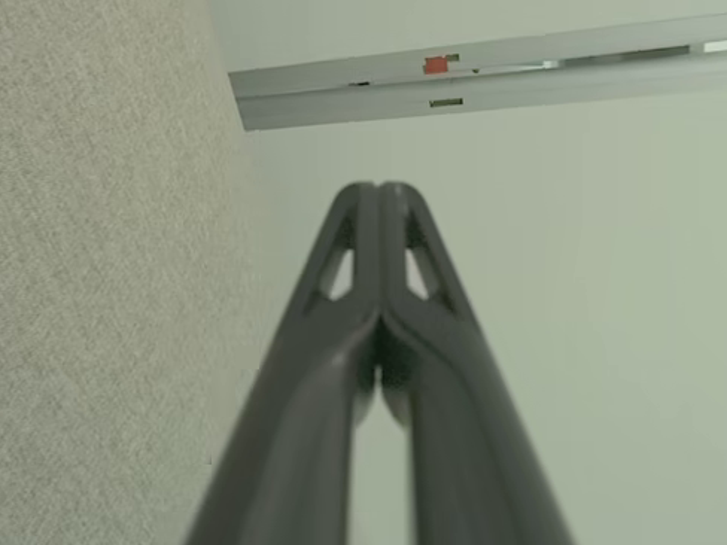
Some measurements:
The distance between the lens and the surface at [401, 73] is 29.6 inches.
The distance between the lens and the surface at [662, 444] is 41.6 inches.
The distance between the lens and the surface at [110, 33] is 11.3 inches.
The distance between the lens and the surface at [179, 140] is 13.9 inches.
